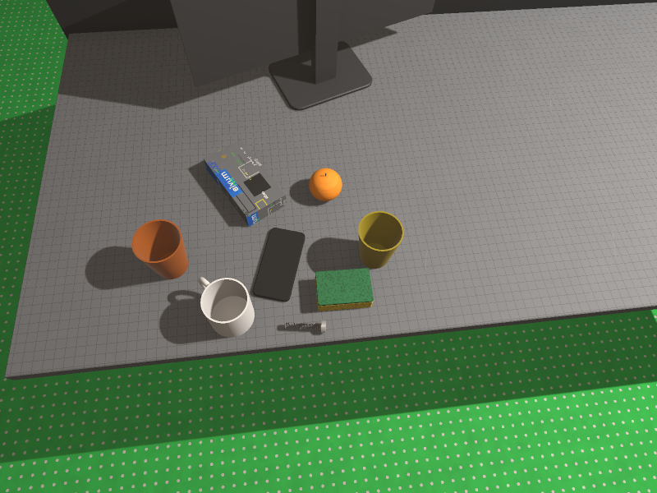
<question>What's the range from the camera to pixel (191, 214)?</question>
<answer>about 96.0 cm</answer>
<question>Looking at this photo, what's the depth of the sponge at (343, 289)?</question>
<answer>about 85.7 cm</answer>
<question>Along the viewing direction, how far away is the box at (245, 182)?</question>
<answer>about 95.2 cm</answer>
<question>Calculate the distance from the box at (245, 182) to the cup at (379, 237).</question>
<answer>about 29.4 cm</answer>
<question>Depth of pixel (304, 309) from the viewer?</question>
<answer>about 87.6 cm</answer>
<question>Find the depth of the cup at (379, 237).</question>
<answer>about 92.2 cm</answer>
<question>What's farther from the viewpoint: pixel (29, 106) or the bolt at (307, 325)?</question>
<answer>pixel (29, 106)</answer>
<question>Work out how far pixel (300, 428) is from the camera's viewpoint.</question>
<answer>about 163.8 cm</answer>
